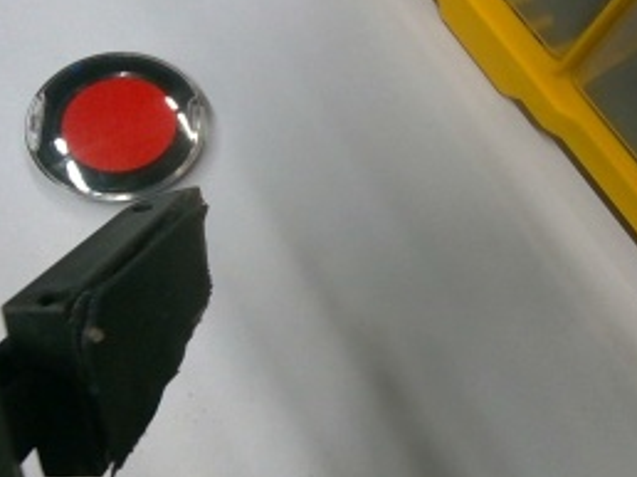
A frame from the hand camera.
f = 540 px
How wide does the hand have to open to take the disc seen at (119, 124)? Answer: About 0.062 m across.
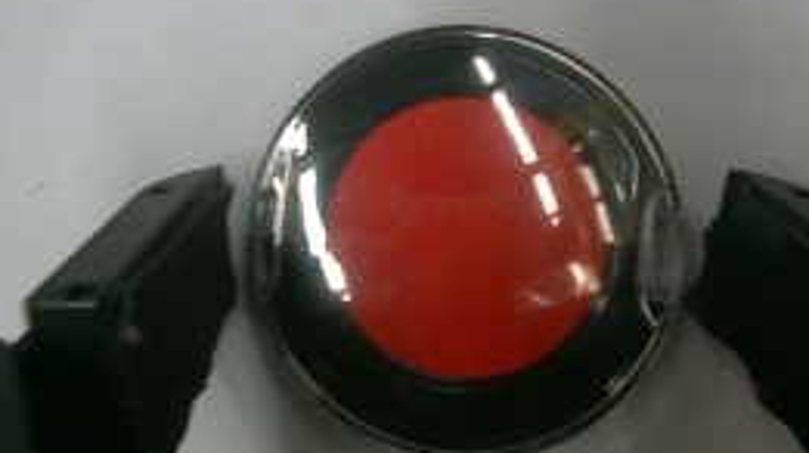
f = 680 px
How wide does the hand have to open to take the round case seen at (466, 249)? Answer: About 0.062 m across.
